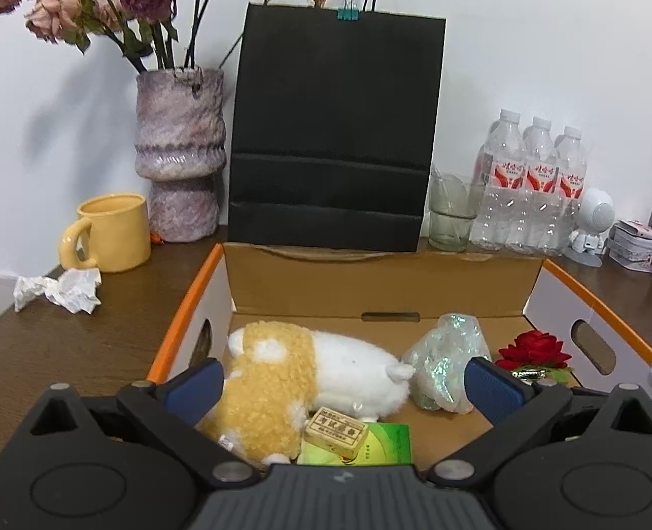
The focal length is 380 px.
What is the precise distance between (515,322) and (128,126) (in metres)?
0.640

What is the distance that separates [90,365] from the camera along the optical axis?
0.267 meters

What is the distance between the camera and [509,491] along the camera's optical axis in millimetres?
49

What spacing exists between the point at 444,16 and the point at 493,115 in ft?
0.590

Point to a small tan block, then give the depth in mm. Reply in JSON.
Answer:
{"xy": [337, 433], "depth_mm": 195}

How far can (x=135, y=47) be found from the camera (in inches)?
15.26

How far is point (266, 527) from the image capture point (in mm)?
46

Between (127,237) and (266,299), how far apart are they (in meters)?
0.205

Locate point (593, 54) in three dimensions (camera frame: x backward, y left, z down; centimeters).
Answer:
(-46.9, -46.8, -37.8)

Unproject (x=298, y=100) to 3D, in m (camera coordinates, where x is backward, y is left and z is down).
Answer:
(-0.435, 0.035, -0.201)

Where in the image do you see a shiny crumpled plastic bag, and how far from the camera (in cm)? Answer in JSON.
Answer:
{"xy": [448, 354], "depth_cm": 23.2}

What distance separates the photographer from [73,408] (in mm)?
71

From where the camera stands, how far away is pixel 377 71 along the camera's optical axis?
0.419m

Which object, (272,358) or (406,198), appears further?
(406,198)

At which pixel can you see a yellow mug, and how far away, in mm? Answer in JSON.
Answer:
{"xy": [111, 232], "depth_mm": 398}

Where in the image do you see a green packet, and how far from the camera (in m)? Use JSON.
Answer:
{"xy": [377, 445], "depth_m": 0.198}

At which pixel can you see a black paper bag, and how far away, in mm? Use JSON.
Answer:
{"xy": [337, 131], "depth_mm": 448}

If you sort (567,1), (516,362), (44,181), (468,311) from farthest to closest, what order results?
(44,181) > (567,1) > (468,311) > (516,362)

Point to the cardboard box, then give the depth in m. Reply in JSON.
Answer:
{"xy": [184, 313], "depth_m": 0.221}

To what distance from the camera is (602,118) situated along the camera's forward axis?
517mm

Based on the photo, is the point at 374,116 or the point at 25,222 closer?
the point at 374,116

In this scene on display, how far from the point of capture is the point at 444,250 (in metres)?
0.563

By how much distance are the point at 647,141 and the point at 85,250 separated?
97.0 centimetres
